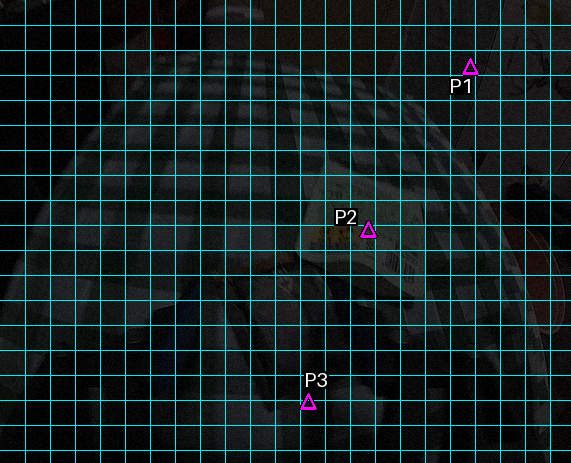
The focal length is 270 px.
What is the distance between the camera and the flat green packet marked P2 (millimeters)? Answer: 174 millimeters.
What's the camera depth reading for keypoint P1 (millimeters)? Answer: 503 millimeters.
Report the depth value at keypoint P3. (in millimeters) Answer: 122 millimeters.
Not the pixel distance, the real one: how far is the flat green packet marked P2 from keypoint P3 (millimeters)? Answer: 114 millimeters.
